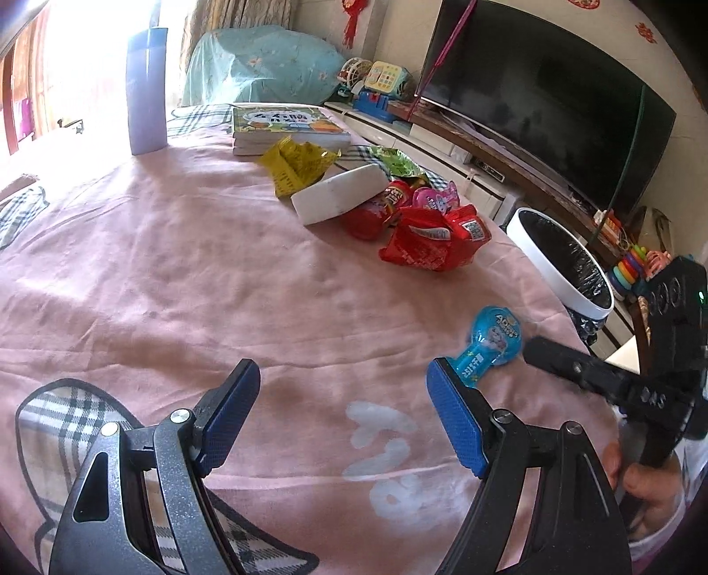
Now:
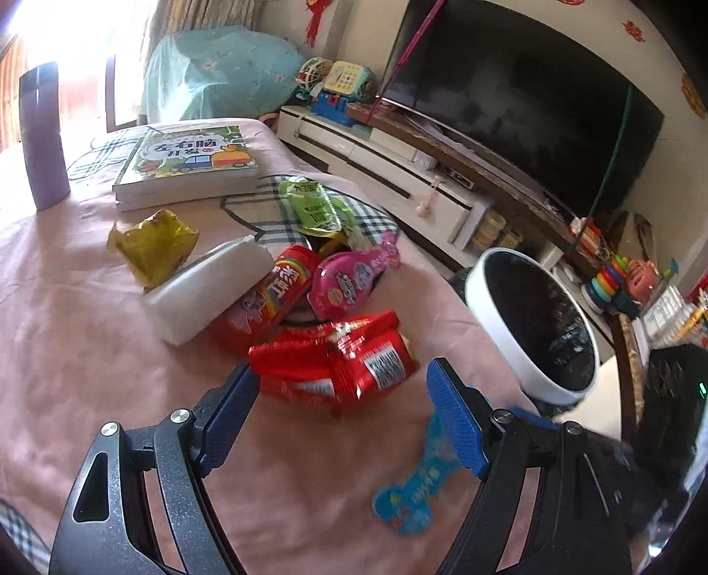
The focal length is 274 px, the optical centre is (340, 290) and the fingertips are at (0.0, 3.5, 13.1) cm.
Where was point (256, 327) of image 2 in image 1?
[383, 216]
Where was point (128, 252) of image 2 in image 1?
[289, 160]
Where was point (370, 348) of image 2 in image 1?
[463, 220]
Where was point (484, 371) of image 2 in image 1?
[527, 275]
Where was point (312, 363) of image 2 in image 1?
[433, 218]
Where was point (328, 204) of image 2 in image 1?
[407, 163]
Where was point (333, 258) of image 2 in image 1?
[423, 189]
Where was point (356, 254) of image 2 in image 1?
[435, 190]
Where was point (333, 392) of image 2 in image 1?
[448, 236]
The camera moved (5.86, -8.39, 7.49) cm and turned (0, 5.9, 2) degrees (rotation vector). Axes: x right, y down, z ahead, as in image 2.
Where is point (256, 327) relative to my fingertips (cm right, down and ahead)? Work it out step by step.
In image 1: (383, 216)
Lens distortion: small
Without the rotation = (383, 216) rotated by (0, -5.9, -2) degrees = (352, 216)
Shift in y = 216 - 327 = -111 px
Pixels from centre = 216 - 290 = -74 px
Depth = (focal length · move down - pixels from centre · move ahead) / shift = (274 · (-8.39) - (-74) · 7.49) / (-111) = (-2298.86 - (-554.26)) / (-111) = -1744.6 / (-111) = 15.7 cm
Right of the camera ≈ -5.0 cm
Down from the camera ≈ 2.2 cm
Offset = (right, down, depth) - fingertips = (-5.0, 2.2, 15.7) - (0.0, 3.5, 13.1) = (-5.0, -1.3, 2.6) cm
Between the fingers? no
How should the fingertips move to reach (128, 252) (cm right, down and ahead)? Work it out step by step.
In image 1: (289, 160)
Lens distortion: too large to triangulate
Depth ≈ 12.6 cm
Right of the camera ≈ -12.7 cm
Down from the camera ≈ -2.3 cm
Offset = (right, down, depth) - fingertips = (-12.7, -2.3, 12.6) - (0.0, 3.5, 13.1) = (-12.7, -5.8, -0.5) cm
Between the fingers? no
